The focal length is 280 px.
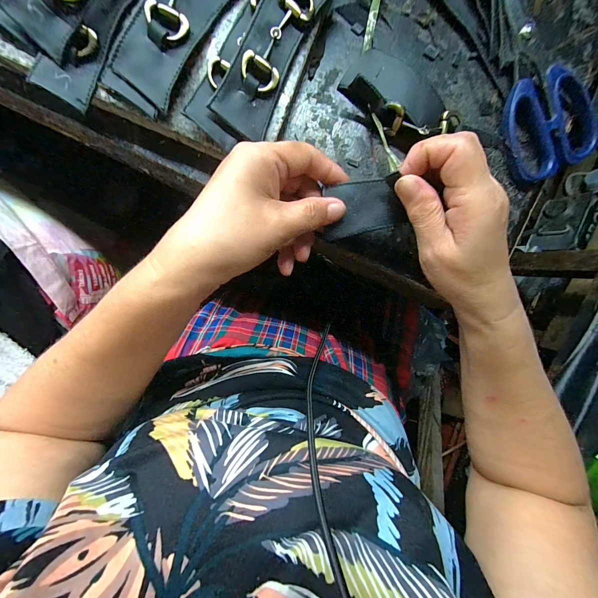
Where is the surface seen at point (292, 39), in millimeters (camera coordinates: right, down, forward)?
(-4, -180, 195)

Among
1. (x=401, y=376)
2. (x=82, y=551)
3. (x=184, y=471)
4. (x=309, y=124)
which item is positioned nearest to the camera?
(x=82, y=551)

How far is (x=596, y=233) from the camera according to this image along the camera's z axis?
0.663m

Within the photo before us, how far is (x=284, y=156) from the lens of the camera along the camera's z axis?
16.9 centimetres

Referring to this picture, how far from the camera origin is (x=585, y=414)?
0.387 m

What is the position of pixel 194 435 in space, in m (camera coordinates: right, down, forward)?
(-0.072, 0.094, 0.193)

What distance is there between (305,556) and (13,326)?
1.053ft

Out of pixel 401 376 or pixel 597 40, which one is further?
pixel 401 376

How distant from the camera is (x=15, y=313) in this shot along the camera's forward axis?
26.6 cm

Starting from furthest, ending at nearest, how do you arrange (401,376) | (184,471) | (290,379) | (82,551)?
(401,376)
(290,379)
(184,471)
(82,551)

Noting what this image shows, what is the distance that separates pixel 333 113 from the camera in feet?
0.746

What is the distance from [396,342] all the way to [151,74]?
16.57 inches

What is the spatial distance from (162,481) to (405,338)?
0.386 metres

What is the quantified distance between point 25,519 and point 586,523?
0.392 meters

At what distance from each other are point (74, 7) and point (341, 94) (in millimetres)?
182

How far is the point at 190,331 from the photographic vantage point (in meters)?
0.341

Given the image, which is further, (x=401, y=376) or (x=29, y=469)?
(x=401, y=376)

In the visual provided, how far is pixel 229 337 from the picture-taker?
32.6 centimetres

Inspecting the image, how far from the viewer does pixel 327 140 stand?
228 mm

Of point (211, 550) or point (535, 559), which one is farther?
point (535, 559)

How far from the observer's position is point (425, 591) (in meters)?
0.157

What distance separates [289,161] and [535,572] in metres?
0.314

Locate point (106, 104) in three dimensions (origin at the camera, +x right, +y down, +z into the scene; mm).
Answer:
(-135, -136, 196)
